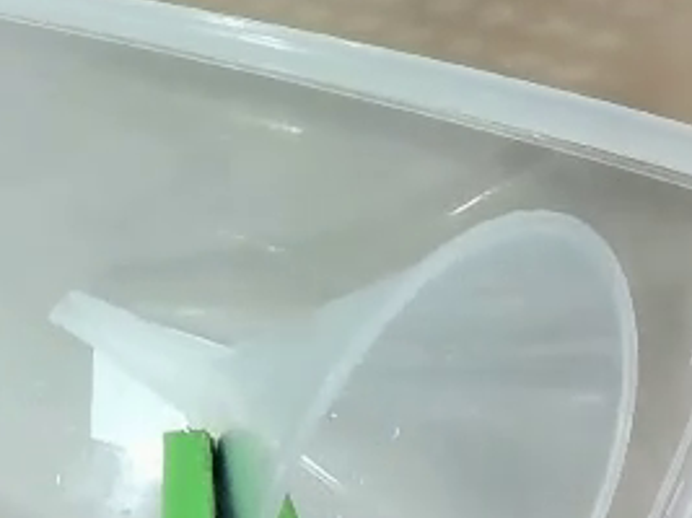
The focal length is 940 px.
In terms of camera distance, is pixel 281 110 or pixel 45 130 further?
pixel 45 130

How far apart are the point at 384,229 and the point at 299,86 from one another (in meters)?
0.039

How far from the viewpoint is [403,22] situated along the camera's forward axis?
0.677ft

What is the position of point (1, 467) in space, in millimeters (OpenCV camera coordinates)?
(-105, 65, 271)

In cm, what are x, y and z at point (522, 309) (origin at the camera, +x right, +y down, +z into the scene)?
(3.9, 1.1, 20.5)

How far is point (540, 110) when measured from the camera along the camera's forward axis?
132mm

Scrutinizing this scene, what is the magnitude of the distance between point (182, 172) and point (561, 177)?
9.3 centimetres

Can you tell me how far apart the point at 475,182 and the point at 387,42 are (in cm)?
3.7

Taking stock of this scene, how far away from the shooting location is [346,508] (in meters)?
0.221

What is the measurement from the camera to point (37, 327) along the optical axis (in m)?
0.255

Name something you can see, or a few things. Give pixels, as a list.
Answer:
- clear funnel (478, 353)

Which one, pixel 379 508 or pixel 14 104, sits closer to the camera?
pixel 379 508

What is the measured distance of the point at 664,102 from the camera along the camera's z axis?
0.193 meters

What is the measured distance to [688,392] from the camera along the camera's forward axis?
205 mm

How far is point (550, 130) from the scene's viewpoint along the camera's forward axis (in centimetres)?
13.2

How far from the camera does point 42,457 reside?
0.265 m

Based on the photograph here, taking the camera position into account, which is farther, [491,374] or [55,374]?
[55,374]
